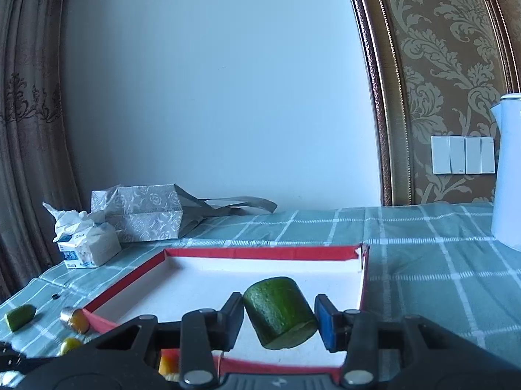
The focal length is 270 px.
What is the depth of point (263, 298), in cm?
12.8
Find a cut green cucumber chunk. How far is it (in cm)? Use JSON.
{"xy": [281, 316], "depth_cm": 12.1}
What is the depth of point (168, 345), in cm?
8.4
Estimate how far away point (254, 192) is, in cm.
81.3
